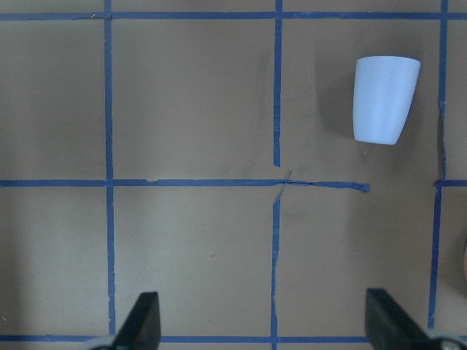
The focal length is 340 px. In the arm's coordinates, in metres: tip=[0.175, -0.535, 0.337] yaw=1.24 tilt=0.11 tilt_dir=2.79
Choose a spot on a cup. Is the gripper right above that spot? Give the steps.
Cup: pixel (384, 78)
Going straight down, the gripper lands at: (243, 212)
Offset right in the picture: about 0.180 m
Offset up in the picture: about 0.174 m
Picture right, in the arm's axes = (cos(yaw), sin(yaw)) = (cos(1.24), sin(1.24)) = (0.325, 0.946)
Picture up, in the arm's axes = (-sin(yaw), cos(yaw)) = (-0.946, 0.325)
Move = offset right * picture right + offset up * picture up = 0.180 * (0.325, 0.946) + 0.174 * (-0.946, 0.325) = (-0.106, 0.227) m
Target = tip + move = (0.175, -0.535) + (-0.106, 0.227) = (0.069, -0.308) m
Length of the move = sqrt((-0.106)^2 + 0.227^2) = 0.251 m
Lined up (within 0.02 m)? 0.251 >= 0.02, so no
